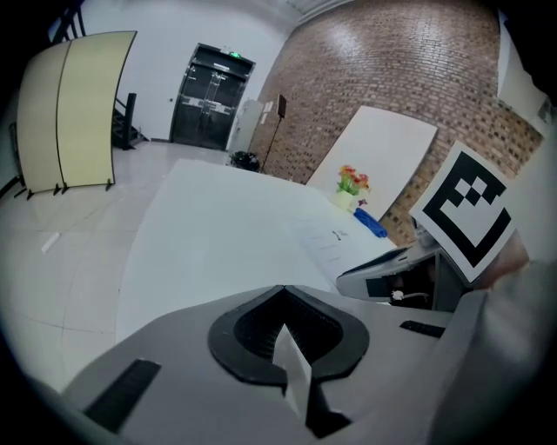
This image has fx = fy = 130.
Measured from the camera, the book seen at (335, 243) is 10.9 inches away.
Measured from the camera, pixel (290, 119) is 86.9 inches away.
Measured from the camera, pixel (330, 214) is 17.1 inches away.
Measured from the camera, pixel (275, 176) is 102.0 inches away.
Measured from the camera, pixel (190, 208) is 7.6 inches away.
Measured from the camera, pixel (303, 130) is 76.8 inches away.
